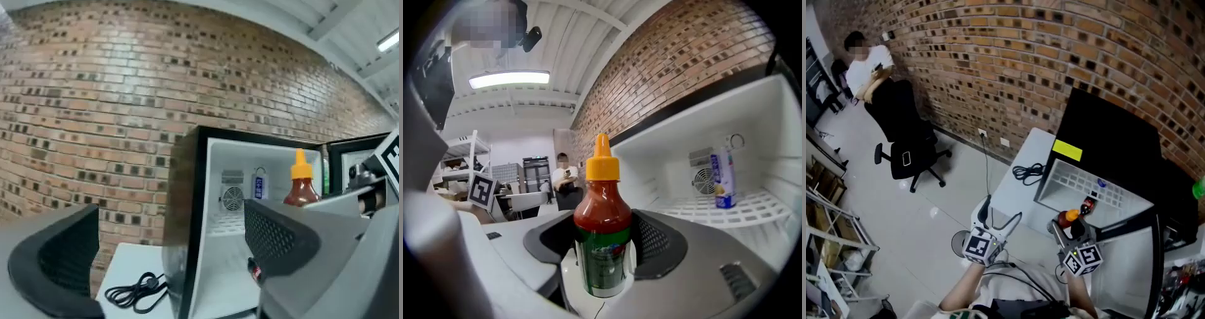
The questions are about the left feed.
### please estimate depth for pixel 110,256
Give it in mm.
Estimated at 636 mm.

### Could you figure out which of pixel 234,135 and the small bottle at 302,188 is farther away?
Pixel 234,135 is the farther one.

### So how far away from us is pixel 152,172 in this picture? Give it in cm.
Roughly 71.9 cm.

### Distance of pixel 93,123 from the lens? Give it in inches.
24.8 in, roughly.

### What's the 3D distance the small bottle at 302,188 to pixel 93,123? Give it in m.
Best guess: 0.844 m.

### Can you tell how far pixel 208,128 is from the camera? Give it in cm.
That's 28.8 cm.

